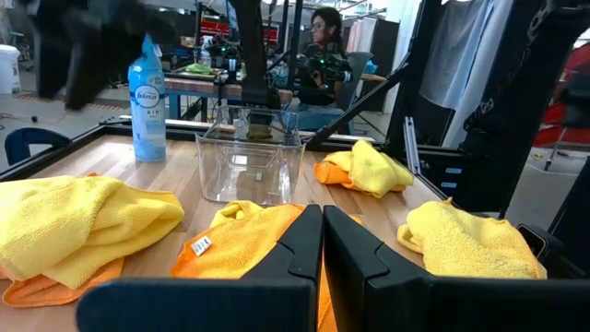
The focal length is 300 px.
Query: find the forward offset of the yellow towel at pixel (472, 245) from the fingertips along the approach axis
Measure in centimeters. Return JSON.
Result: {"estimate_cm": 17.7}
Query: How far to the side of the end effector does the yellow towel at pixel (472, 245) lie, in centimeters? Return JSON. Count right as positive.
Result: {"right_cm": 17.9}
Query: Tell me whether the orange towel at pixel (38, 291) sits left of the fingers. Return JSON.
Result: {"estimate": true}
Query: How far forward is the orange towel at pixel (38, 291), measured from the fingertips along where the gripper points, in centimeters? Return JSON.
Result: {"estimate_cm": 12.1}
